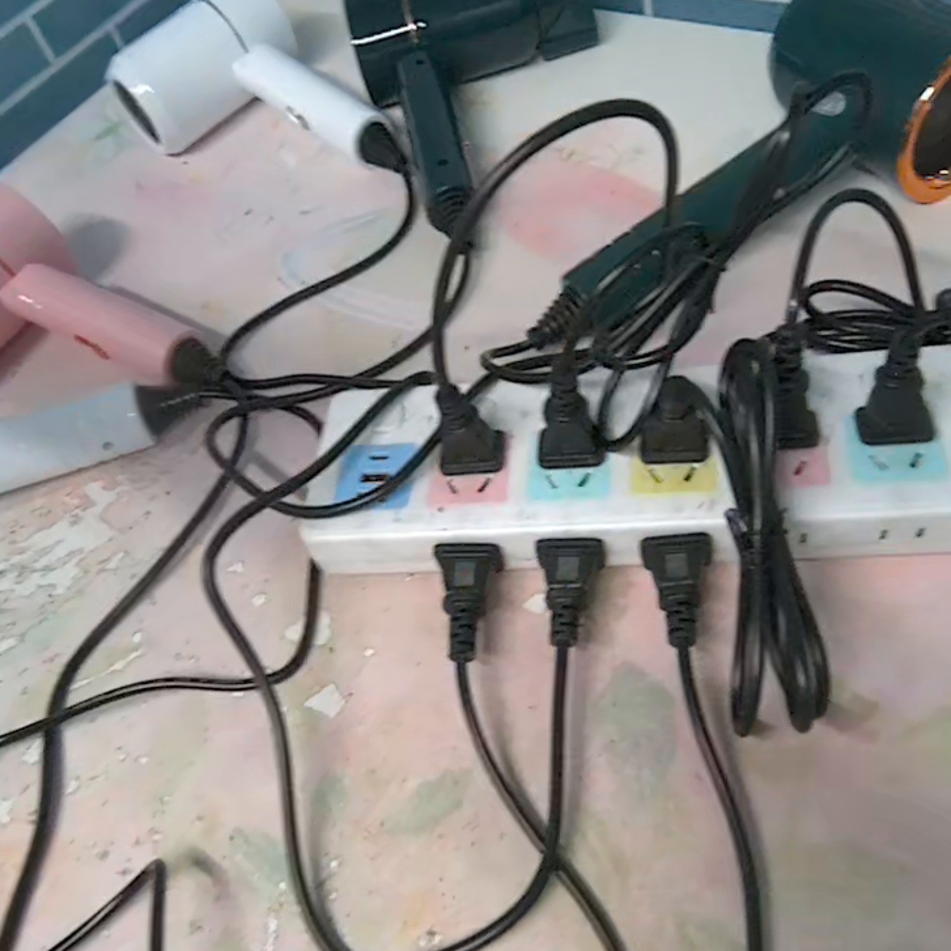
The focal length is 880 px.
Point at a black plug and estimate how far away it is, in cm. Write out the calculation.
Position in the image: (569, 555)
Opposite edges: (570, 538), (570, 646)
Apparent size = 646 - 538 = 108 px
True size ~ 3.9 cm
Depth = focal length * true size / apparent size = 880 * 3.9 / 108 = 31.8 cm
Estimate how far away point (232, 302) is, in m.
0.52
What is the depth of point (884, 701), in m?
0.31
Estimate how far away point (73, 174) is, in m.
0.64
